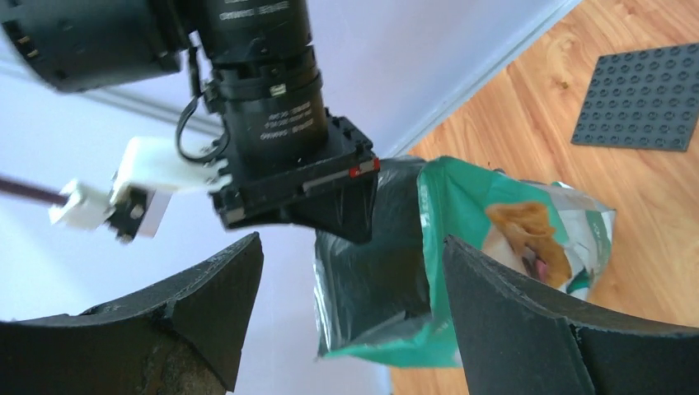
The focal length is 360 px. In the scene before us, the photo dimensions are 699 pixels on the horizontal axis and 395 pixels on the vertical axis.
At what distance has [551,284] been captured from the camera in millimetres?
285

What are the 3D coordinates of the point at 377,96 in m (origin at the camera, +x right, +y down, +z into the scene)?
(0.046, -0.229, 0.784)

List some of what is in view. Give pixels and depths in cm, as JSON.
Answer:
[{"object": "plate", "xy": [647, 99], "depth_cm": 44.0}]

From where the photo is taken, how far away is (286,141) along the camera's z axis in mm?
195

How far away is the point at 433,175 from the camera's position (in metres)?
0.226

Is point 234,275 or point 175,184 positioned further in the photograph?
point 175,184

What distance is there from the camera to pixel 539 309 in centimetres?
7.8

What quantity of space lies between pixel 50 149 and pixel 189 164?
631mm

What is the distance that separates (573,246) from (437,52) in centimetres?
52.4

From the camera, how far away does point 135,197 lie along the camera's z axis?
19.0cm

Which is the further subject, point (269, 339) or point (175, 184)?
point (269, 339)

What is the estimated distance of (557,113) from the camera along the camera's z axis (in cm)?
54.1

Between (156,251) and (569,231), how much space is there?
25.01 inches

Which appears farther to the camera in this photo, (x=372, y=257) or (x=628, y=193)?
(x=628, y=193)

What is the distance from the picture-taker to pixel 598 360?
0.056m

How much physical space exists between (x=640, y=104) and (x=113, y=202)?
0.566 m

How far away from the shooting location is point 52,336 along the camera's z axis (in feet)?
0.147

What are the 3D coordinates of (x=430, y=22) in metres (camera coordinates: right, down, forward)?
(0.137, -0.328, 0.651)
